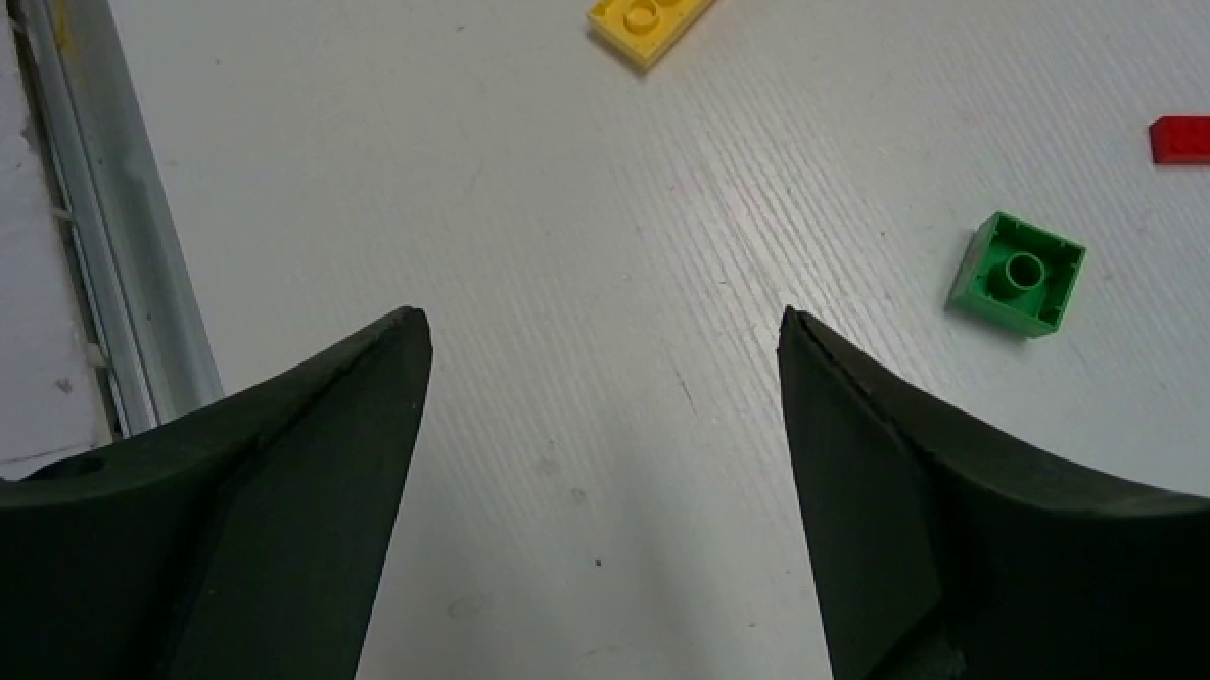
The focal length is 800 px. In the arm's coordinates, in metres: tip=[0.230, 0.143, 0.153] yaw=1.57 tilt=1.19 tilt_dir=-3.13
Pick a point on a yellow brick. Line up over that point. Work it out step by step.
Yellow brick: pixel (642, 15)
Going straight down, the gripper lands at: (630, 404)
Error right in the picture ≈ 0.004 m
Error up in the picture ≈ 0.152 m
Picture right, in the arm's axes = (cos(yaw), sin(yaw)) = (cos(1.57), sin(1.57)) = (0.001, 1.000)
Picture up, in the arm's axes = (-sin(yaw), cos(yaw)) = (-1.000, 0.001)
Move = error right × picture right + error up × picture up = 0.004 × (0.001, 1.000) + 0.152 × (-1.000, 0.001) = (-0.152, 0.004) m
Goal = tip + move = (0.230, 0.143) + (-0.152, 0.004) = (0.078, 0.147) m
Distance to move = √((-0.152)² + 0.004²) = 0.152 m
Lined up to begin with (within 0.02 m)? 0.152 ≥ 0.02, so no
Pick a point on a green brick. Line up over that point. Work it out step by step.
Green brick: pixel (1018, 270)
Going straight down, the gripper lands at: (630, 404)
Error right in the picture ≈ 0.136 m
Error up in the picture ≈ 0.045 m
Picture right, in the arm's axes = (cos(yaw), sin(yaw)) = (cos(1.57), sin(1.57)) = (0.001, 1.000)
Picture up, in the arm's axes = (-sin(yaw), cos(yaw)) = (-1.000, 0.001)
Move = error right × picture right + error up × picture up = 0.136 × (0.001, 1.000) + 0.045 × (-1.000, 0.001) = (-0.045, 0.136) m
Goal = tip + move = (0.230, 0.143) + (-0.045, 0.136) = (0.185, 0.279) m
Distance to move = √((-0.045)² + 0.136²) = 0.143 m
Lined up to begin with (within 0.02 m)? 0.143 ≥ 0.02, so no
